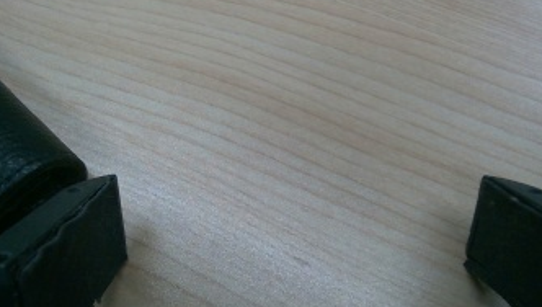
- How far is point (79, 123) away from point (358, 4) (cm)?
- The distance is about 11.1 cm.
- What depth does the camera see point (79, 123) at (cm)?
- 11.3 cm.
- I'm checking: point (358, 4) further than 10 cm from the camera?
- yes
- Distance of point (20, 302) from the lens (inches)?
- About 2.0 in from the camera.
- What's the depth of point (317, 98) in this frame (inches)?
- Around 4.7 in.
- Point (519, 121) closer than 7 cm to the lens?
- no
